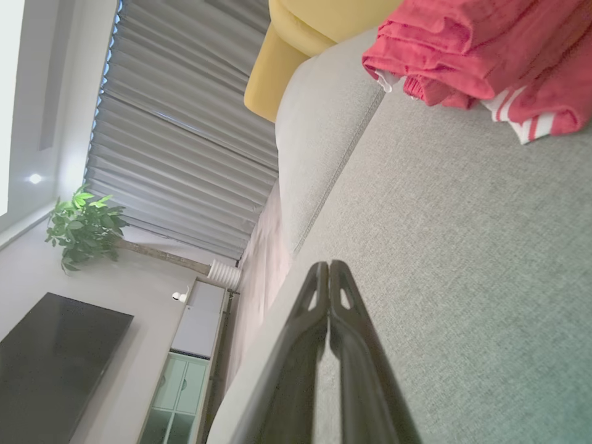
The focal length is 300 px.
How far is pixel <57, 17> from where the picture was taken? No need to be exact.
2.8 m
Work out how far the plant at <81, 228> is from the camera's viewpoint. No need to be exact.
3.1 m
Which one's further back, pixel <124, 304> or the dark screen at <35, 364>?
Pixel <124, 304>
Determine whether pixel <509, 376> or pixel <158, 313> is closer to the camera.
Pixel <509, 376>
